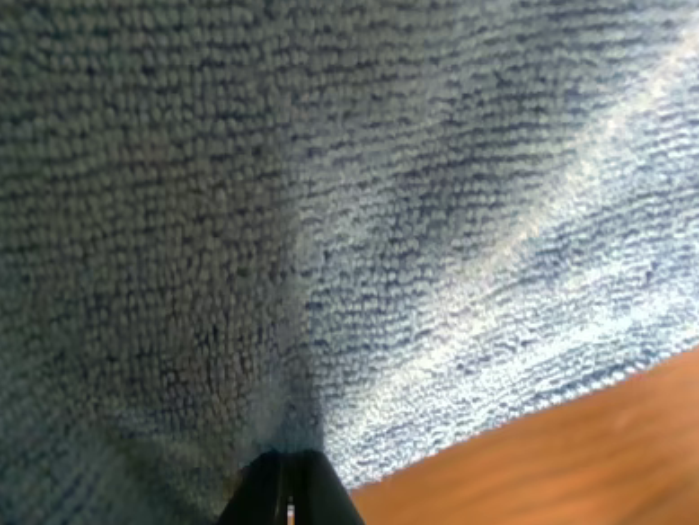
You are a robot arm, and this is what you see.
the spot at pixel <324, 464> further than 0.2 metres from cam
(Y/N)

N

